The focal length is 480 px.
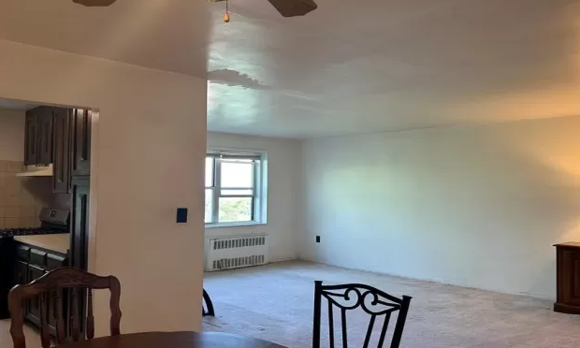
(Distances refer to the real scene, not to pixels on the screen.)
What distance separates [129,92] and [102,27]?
0.80 metres

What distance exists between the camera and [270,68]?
11.3ft

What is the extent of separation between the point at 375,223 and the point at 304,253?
1.71 meters

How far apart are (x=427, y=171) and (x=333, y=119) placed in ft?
5.93

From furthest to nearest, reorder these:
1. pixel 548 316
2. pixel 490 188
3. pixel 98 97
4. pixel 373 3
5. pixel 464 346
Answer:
pixel 490 188 → pixel 548 316 → pixel 464 346 → pixel 98 97 → pixel 373 3

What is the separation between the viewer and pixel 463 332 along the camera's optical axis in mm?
4393

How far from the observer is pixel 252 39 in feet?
9.09

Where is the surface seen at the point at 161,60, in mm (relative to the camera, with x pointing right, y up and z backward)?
(-853, 753, -3203)

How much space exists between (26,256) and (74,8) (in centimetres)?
297

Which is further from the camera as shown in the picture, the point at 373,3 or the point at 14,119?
the point at 14,119

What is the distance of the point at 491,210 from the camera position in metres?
6.26

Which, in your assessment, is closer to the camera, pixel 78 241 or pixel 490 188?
pixel 78 241

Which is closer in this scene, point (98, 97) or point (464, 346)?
point (98, 97)

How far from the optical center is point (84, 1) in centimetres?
157

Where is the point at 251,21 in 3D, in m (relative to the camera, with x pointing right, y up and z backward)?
(-0.20, 0.78, -2.46)

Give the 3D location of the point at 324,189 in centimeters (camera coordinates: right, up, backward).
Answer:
(59, -27, -843)

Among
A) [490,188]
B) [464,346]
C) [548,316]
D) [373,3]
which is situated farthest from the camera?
[490,188]

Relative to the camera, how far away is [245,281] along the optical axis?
22.0ft

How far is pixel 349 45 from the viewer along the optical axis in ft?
9.39

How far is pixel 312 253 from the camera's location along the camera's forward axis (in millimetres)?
8568

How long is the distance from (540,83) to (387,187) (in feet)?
12.1

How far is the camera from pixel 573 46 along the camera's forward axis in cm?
294

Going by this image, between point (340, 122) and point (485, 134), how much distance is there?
1887 millimetres
